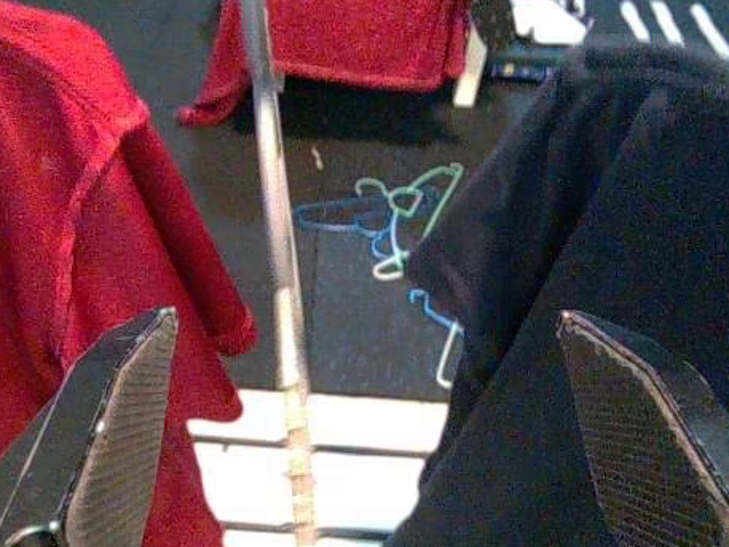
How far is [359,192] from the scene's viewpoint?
1355mm

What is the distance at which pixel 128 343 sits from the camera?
0.091 metres

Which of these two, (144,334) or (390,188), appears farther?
(390,188)

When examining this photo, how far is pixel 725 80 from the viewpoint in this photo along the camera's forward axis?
281 mm

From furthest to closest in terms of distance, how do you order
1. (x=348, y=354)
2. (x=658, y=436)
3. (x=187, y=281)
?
(x=348, y=354) > (x=187, y=281) > (x=658, y=436)

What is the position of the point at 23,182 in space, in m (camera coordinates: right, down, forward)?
(-0.145, -0.039, 0.263)

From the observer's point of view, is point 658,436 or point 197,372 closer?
point 658,436

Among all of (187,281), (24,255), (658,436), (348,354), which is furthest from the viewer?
(348,354)

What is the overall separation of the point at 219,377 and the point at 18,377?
0.127 meters

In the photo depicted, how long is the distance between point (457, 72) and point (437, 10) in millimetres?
127

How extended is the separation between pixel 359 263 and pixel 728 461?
3.776 feet

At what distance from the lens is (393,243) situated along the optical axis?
49.99 inches

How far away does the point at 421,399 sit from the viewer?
106.1cm

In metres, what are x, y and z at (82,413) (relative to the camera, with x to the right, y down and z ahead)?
(-0.035, 0.017, 0.078)

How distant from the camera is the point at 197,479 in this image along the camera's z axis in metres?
0.605

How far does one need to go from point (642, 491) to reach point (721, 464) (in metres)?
0.016

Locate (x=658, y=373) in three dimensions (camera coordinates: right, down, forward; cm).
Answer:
(3.9, 1.3, 9.0)

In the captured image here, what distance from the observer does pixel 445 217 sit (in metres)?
0.429

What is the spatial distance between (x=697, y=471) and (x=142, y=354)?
0.072m

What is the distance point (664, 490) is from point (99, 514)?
68mm

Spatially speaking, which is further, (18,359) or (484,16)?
(484,16)

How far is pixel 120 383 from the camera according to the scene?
8.3 cm

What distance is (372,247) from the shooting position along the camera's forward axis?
49.37 inches
